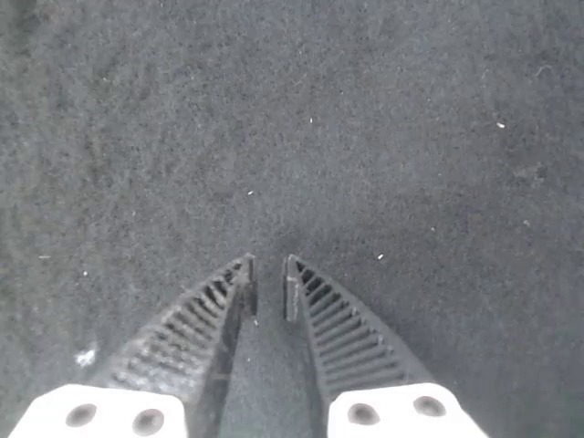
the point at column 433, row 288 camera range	145 millimetres
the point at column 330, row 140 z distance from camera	150 millimetres
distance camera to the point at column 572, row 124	144 millimetres
